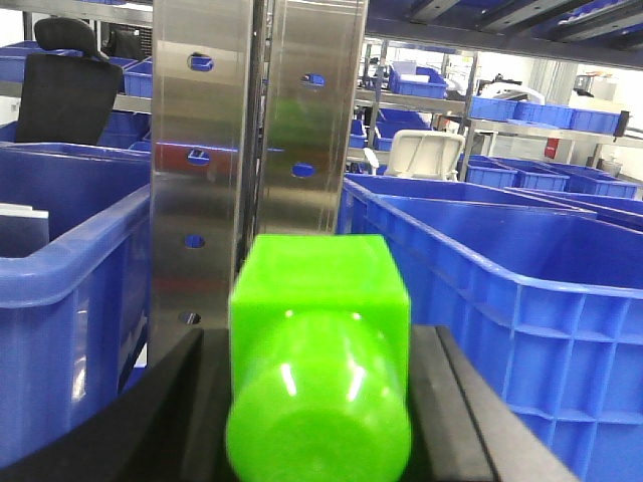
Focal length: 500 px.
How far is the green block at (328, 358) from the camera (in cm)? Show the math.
Physical size: about 3.2 cm
Opposite edges: (231, 358), (407, 358)
Size in the image = 407 - 231 = 176 px
Depth = focal length * physical size / size in the image = 500 * 3.2 / 176 = 9.1 cm
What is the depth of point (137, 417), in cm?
8.0
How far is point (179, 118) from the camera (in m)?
0.258
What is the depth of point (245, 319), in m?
0.088
